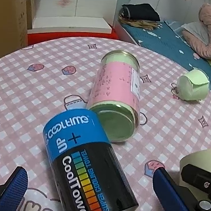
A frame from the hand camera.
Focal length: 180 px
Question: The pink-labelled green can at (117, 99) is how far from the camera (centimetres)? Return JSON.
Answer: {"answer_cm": 19}

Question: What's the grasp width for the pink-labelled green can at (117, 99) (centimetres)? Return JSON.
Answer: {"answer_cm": 6}

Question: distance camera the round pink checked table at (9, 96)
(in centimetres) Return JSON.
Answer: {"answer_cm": 27}

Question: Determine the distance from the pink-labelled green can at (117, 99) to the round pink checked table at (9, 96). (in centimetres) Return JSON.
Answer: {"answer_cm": 18}

